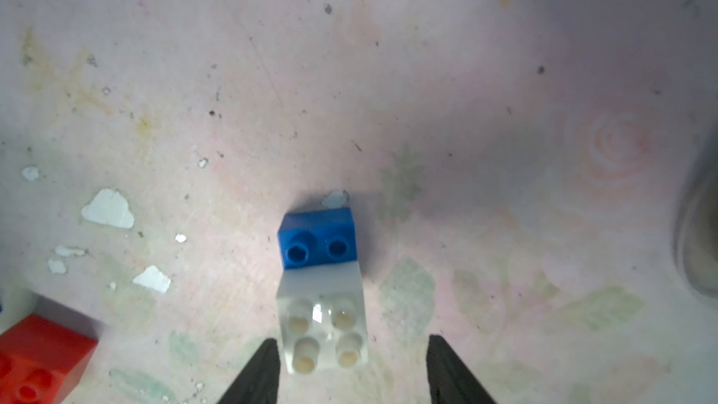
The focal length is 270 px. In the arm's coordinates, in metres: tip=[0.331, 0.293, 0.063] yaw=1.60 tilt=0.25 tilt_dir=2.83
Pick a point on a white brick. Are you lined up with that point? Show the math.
White brick: pixel (323, 328)
Going straight down, the gripper lands at: (345, 333)
Error right in the picture ≈ -0.008 m
Error up in the picture ≈ 0.001 m
Picture right, in the arm's axes = (cos(yaw), sin(yaw)) = (cos(1.60), sin(1.60)) = (-0.029, 1.000)
Picture up, in the arm's axes = (-sin(yaw), cos(yaw)) = (-1.000, -0.029)
Move = error right × picture right + error up × picture up = -0.008 × (-0.029, 1.000) + 0.001 × (-1.000, -0.029) = (-0.001, -0.008) m
Goal = tip + move = (0.331, 0.293) + (-0.001, -0.008) = (0.330, 0.285) m
Distance to move = √((-0.001)² + (-0.008)²) = 0.008 m
Lined up (within 0.02 m)? 0.008 < 0.02, so yes
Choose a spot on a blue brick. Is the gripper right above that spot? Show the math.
Blue brick: pixel (318, 242)
Going straight down, the gripper lands at: (345, 333)
Error right in the picture ≈ -0.010 m
Error up in the picture ≈ 0.026 m
Picture right, in the arm's axes = (cos(yaw), sin(yaw)) = (cos(1.60), sin(1.60)) = (-0.029, 1.000)
Picture up, in the arm's axes = (-sin(yaw), cos(yaw)) = (-1.000, -0.029)
Move = error right × picture right + error up × picture up = -0.010 × (-0.029, 1.000) + 0.026 × (-1.000, -0.029) = (-0.026, -0.011) m
Goal = tip + move = (0.331, 0.293) + (-0.026, -0.011) = (0.305, 0.282) m
Distance to move = √((-0.026)² + (-0.011)²) = 0.028 m
Lined up (within 0.02 m)? 0.028 ≥ 0.02, so no
